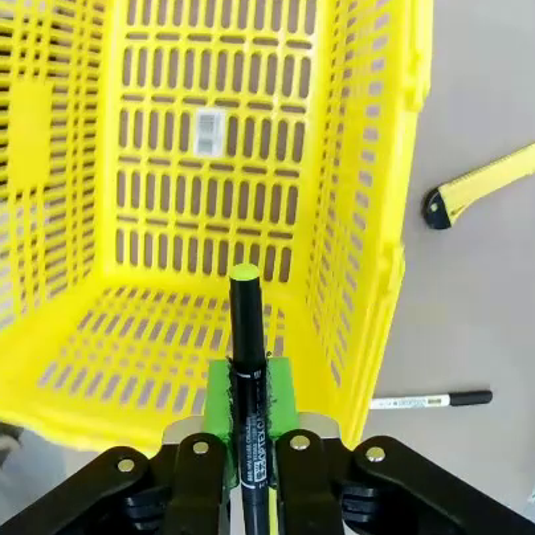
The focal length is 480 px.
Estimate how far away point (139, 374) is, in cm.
32.5
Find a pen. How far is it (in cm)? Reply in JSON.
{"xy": [248, 360], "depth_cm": 13.4}
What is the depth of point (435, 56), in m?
0.361
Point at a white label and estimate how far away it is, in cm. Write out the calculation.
Location: (205, 133)
Edge pixels: (209, 109), (209, 156)
Size in the image = 156 - 109 = 47 px
Real size ≈ 4.1 cm
Depth = focal length × real size / size in the image = 480 × 4.1 / 47 = 41.9 cm
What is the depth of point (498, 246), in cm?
40.4
